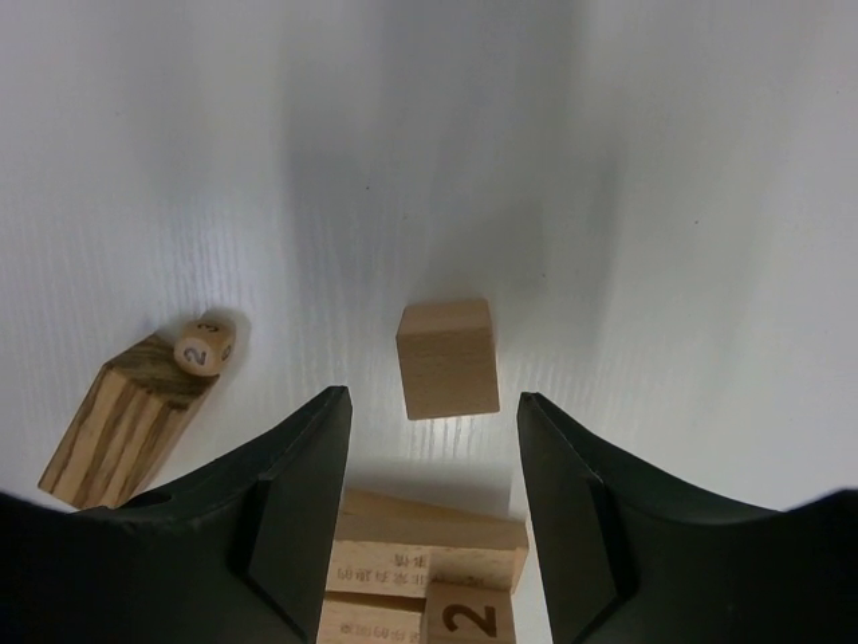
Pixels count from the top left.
If the darker striped wooden block seen at (141, 401) and the wood cube seen at (445, 341) swapped places, would the darker striped wooden block seen at (141, 401) end up farther left in the picture?
[A] yes
[B] no
B
Would the centre of the photo get closer to the darker striped wooden block seen at (141, 401) if the darker striped wooden block seen at (141, 401) were nudged slightly rightward?
[A] yes
[B] no
A
A person stands across from the camera looking straight at it. To that person, is the wood cube seen at (445, 341) on the left or right side of the small round-edged wooden die seen at (204, 348)?
[A] left
[B] right
A
